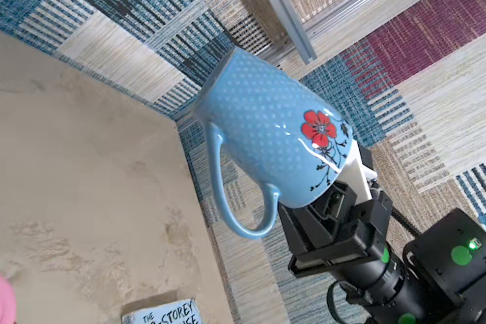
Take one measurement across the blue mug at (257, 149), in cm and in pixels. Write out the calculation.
True size ≈ 10.5 cm
Edge pixels: (196, 102), (319, 196)
Size in the image = √((319 - 196)² + (196 - 102)²) = 155 px
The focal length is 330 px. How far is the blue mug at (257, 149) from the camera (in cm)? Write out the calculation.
Depth = focal length · true size / size in the image = 330 · 10.5 / 155 = 22.4 cm
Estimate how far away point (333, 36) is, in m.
0.77
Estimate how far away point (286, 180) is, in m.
0.23
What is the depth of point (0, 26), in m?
0.51
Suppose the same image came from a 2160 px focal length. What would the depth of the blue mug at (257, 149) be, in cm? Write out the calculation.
Depth = focal length · true size / size in the image = 2160 · 10.5 / 155 = 146.3 cm
